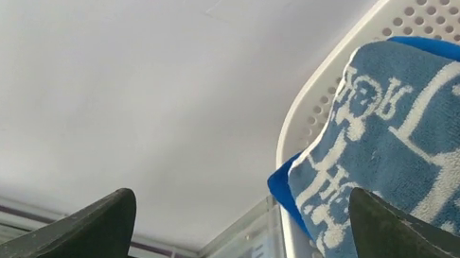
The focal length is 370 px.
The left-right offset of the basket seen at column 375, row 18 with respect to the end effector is 108 mm right.
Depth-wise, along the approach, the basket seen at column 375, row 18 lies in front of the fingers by 200 mm.
